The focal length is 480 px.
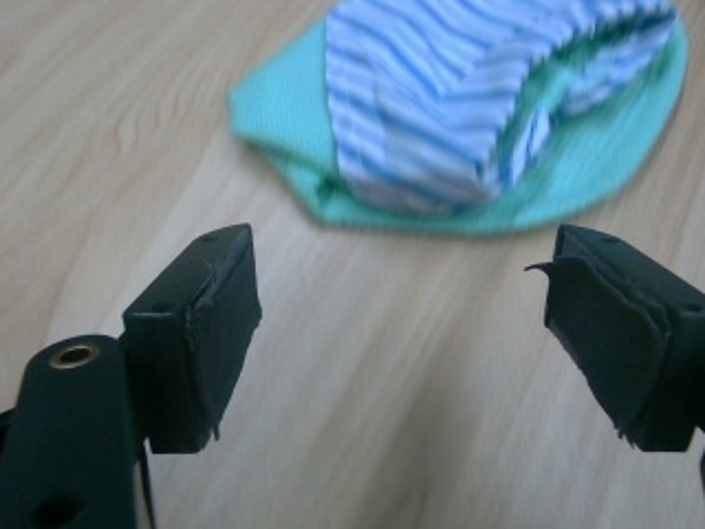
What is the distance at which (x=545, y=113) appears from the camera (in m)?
0.162

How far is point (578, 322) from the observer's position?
3.58 inches

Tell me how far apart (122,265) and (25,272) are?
0.032 m

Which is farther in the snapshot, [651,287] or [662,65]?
[662,65]

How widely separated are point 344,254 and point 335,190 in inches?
0.94

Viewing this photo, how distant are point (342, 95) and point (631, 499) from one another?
0.496 feet

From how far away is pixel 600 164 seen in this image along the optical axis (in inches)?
6.58

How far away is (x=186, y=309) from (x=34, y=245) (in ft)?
0.409

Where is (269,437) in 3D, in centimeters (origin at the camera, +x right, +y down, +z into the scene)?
(-2.3, 4.8, 13.3)

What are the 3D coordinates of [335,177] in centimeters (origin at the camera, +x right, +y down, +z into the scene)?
(-0.5, -2.9, 16.3)

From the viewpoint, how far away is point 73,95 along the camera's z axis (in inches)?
7.84

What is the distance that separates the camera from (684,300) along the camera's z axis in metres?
0.070

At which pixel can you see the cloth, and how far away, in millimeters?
(476,104), 162 millimeters

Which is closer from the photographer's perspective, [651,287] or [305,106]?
[651,287]

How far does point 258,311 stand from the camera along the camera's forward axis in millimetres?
108

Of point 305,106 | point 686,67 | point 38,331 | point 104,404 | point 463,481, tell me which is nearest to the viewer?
point 104,404

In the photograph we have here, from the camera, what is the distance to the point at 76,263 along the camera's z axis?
16.1 centimetres

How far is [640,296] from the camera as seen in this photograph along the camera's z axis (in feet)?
0.243
